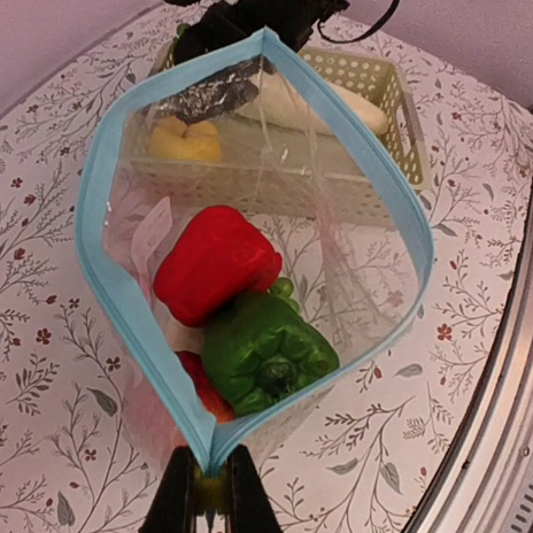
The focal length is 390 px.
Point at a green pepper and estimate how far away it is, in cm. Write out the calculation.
Location: (262, 353)
Endpoints: (216, 390), (303, 319)
Span in the image = sqrt((303 - 216)**2 + (390 - 319)**2) = 112 px
Physical span ~ 6.2 cm
Distance = focal length * physical span / span in the image = 390 * 6.2 / 112 = 21.6 cm
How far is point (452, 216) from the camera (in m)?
0.40
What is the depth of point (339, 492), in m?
0.28
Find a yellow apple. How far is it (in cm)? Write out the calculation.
Location: (175, 140)
Endpoints: (184, 160), (187, 124)
Span in the image = sqrt((187 - 184)**2 + (160 - 124)**2) = 36 px
Physical span ~ 3.5 cm
Distance = focal length * physical span / span in the image = 390 * 3.5 / 36 = 37.9 cm
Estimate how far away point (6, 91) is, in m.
0.53
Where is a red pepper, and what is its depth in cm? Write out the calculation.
Location: (221, 259)
Endpoints: (171, 313), (255, 229)
Span in the image = sqrt((255 - 171)**2 + (313 - 229)**2) = 119 px
Physical span ~ 8.4 cm
Distance = focal length * physical span / span in the image = 390 * 8.4 / 119 = 27.5 cm
